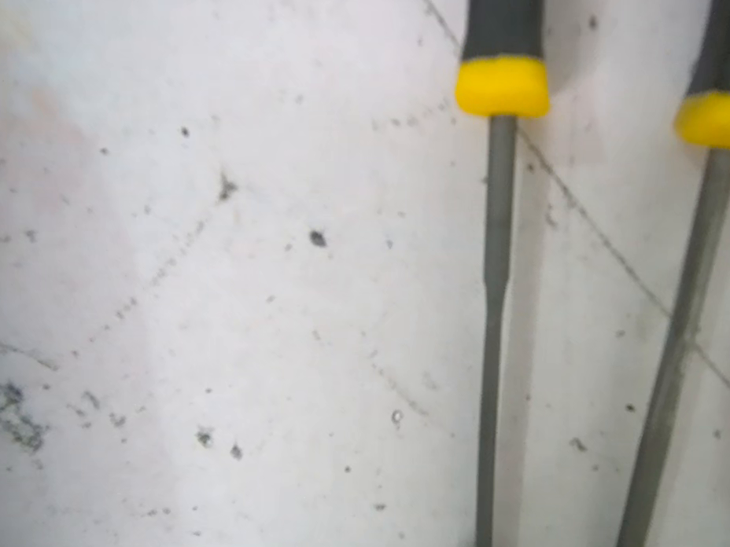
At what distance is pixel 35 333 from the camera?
11.3cm

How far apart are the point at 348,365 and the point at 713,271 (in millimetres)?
62

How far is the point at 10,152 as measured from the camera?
10.8 centimetres

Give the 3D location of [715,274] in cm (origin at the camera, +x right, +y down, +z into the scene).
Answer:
(5.4, 0.0, 7.2)

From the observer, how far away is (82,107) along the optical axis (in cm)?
10.2

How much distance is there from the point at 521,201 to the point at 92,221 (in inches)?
2.94

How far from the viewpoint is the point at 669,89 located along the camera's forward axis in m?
0.072

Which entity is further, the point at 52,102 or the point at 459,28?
the point at 52,102

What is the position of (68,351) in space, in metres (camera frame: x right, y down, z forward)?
(-0.053, 0.014, 0.111)

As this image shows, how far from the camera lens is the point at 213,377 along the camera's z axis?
0.337 ft

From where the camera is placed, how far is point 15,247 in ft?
0.365

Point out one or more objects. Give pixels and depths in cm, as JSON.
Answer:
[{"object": "screwdriver", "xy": [493, 268], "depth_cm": 7.9}]

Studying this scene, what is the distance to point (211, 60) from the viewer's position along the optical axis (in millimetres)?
94

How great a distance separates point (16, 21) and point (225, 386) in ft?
0.211

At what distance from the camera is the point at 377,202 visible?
8.8 centimetres
